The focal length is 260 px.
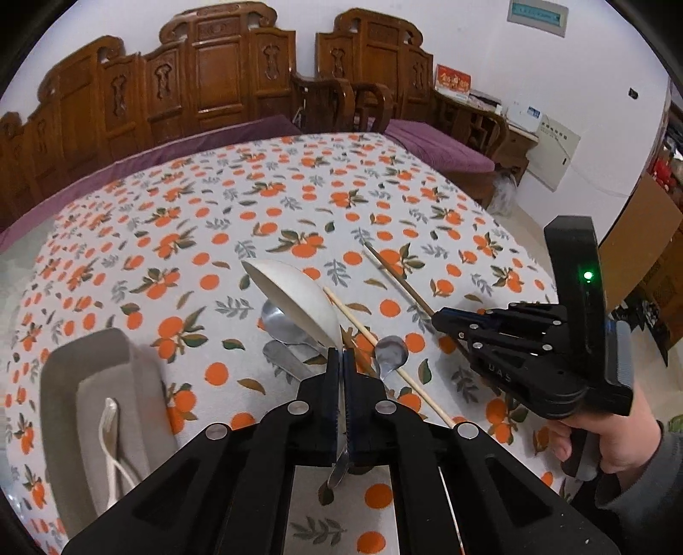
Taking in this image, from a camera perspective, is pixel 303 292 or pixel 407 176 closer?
pixel 303 292

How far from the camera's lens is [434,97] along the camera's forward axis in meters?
1.140

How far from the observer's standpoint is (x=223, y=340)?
213 millimetres

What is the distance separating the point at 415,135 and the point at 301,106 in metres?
0.499

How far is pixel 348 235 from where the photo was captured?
0.320 meters

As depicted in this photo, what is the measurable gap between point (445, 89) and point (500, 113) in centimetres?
41.6

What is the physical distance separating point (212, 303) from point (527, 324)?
0.935ft

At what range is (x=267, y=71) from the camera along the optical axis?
0.820 metres

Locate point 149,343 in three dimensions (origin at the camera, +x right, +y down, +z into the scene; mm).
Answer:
(-182, 50, 197)

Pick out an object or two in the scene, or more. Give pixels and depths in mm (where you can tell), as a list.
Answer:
- white ladle (295,299): 128 mm
- white fork (109,431)

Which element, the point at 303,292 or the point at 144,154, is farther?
the point at 144,154

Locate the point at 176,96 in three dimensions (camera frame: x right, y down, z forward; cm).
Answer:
(-69.3, -81.9, 71.3)

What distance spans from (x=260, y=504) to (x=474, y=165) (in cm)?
116.9

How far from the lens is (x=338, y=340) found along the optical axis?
0.133 metres

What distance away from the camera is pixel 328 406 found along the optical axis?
0.086 metres

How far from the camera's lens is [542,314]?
170 millimetres

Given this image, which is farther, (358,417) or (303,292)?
(303,292)

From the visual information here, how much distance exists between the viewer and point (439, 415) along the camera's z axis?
0.192 metres
